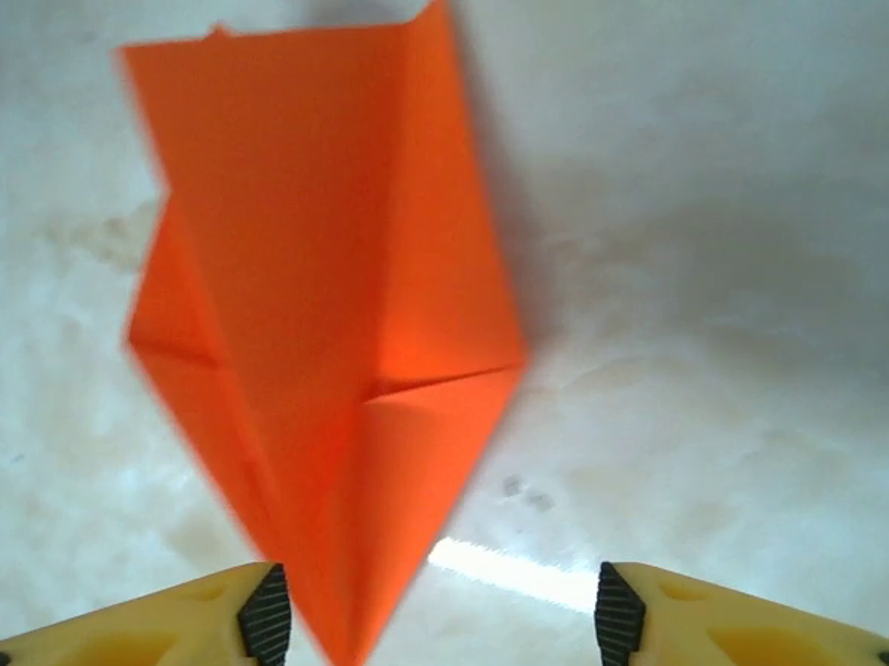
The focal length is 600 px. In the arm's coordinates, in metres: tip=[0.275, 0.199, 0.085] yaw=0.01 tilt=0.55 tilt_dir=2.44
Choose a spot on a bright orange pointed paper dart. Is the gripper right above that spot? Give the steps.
Bright orange pointed paper dart: pixel (324, 332)
Spot straight below the gripper: (561, 470)
Error right in the image ≈ -0.060 m
Error up in the image ≈ 0.039 m
Image right, in the arm's axes = (cos(yaw), sin(yaw)) = (cos(0.01), sin(0.01)) = (1.000, 0.010)
Image up, in the arm's axes = (-sin(yaw), cos(yaw)) = (-0.010, 1.000)
Move = error right × image right + error up × image up = -0.060 × (1.000, 0.010) + 0.039 × (-0.010, 1.000) = (-0.060, 0.038) m
Target = tip + move = (0.275, 0.199) + (-0.060, 0.038) = (0.215, 0.237) m
Length of the move = √((-0.060)² + 0.038²) = 0.071 m
Lined up (within 0.02 m)? 0.071 ≥ 0.02, so no
